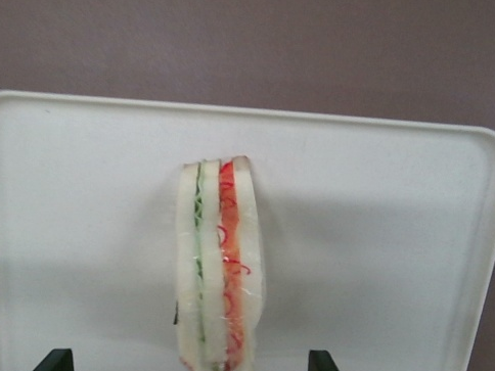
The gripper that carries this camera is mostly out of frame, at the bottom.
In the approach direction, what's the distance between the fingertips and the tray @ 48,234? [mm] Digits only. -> 138
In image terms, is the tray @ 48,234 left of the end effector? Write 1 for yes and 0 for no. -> 1
